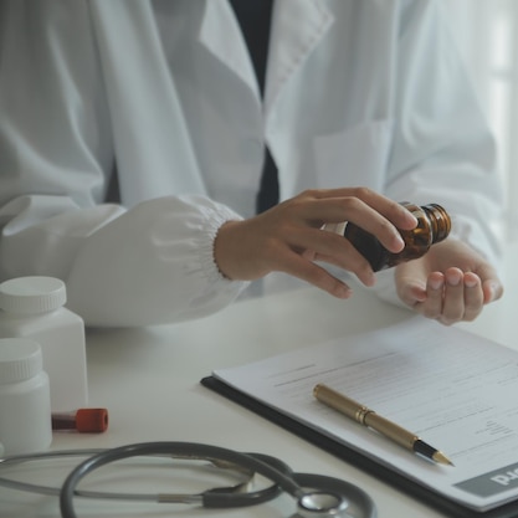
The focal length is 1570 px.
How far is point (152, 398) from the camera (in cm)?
116.9
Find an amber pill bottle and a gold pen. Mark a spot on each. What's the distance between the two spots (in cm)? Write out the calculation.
Amber pill bottle: pixel (411, 237), depth ≈ 118.2 cm
Gold pen: pixel (377, 422), depth ≈ 108.9 cm
Offset in the image plane ≈ 13.2 cm
Depth offset = 118.2 - 108.9 = 9.3 cm
Straight-line distance = sqrt(offset in the image plane^2 + depth offset^2) = sqrt(13.2^2 + 9.3^2) = 16.1 cm
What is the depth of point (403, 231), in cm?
117.8
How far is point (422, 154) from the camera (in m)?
1.626
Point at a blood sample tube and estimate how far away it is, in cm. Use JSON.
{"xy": [81, 420], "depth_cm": 110.3}
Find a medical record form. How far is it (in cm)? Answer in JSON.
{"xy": [460, 408], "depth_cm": 112.9}
